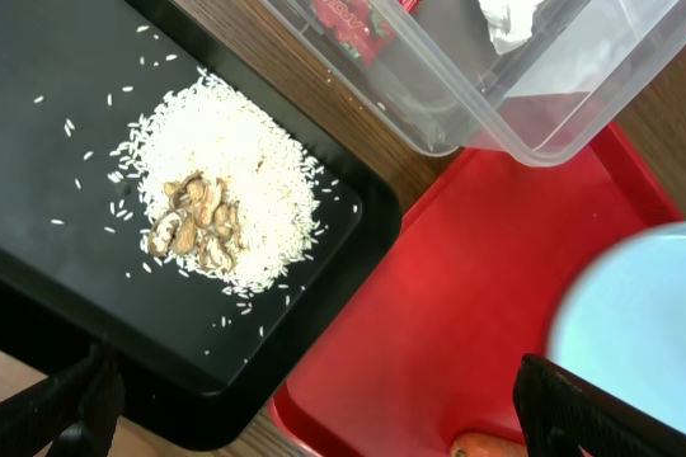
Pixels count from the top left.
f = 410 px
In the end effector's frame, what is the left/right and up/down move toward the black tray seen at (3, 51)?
162 mm left, then 62 mm up
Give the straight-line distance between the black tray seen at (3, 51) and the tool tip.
235 mm
